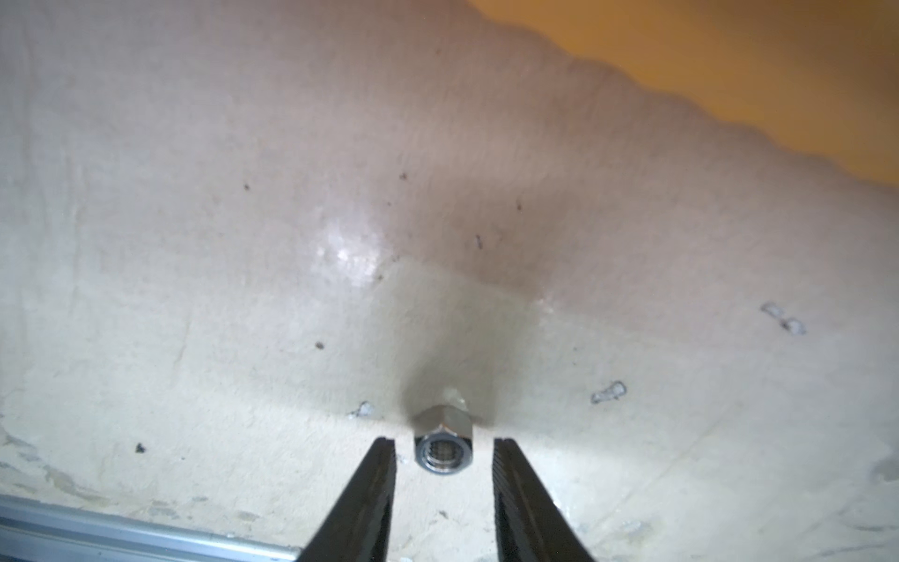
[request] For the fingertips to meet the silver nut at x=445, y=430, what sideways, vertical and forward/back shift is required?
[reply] Left by 0.0 inches, up by 0.2 inches, forward by 0.2 inches.
